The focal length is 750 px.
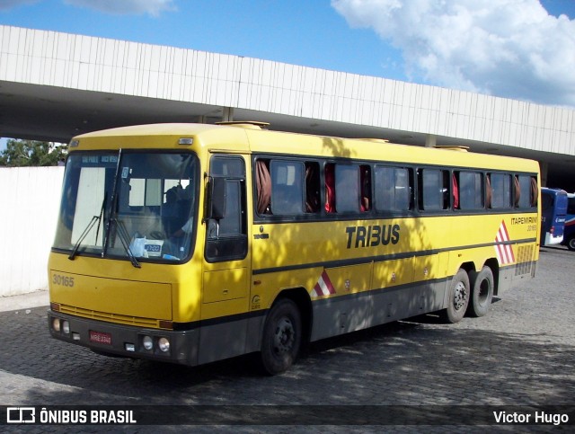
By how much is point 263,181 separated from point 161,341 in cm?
239

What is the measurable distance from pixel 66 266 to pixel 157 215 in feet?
4.39

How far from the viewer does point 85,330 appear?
8.36 meters

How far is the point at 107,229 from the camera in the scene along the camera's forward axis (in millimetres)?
8406

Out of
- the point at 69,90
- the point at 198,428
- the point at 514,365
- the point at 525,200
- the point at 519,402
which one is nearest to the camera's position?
the point at 198,428

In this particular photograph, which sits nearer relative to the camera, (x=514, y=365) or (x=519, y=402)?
(x=519, y=402)

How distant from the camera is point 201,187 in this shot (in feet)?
26.9

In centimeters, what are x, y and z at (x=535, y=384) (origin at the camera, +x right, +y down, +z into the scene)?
(314, 211, 955)

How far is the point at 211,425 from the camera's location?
724cm

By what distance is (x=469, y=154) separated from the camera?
14750 millimetres

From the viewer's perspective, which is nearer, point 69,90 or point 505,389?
point 505,389

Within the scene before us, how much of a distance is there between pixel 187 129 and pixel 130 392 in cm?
298

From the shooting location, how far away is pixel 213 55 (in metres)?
26.5

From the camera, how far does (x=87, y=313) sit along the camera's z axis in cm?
842

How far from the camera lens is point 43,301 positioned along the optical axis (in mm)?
13875

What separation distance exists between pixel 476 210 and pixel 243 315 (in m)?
7.22

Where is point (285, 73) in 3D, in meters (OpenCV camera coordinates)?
(-0.08, -5.34, 28.03)

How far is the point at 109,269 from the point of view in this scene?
27.1 ft

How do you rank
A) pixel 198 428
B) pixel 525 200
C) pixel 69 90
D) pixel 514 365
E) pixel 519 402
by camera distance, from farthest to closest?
pixel 69 90 > pixel 525 200 > pixel 514 365 > pixel 519 402 > pixel 198 428

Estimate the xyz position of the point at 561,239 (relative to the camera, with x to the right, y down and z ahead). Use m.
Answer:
(12.45, 1.02, 34.22)

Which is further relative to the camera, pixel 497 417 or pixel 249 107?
pixel 249 107

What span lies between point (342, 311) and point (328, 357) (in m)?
0.70

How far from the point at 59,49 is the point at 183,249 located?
1859 cm
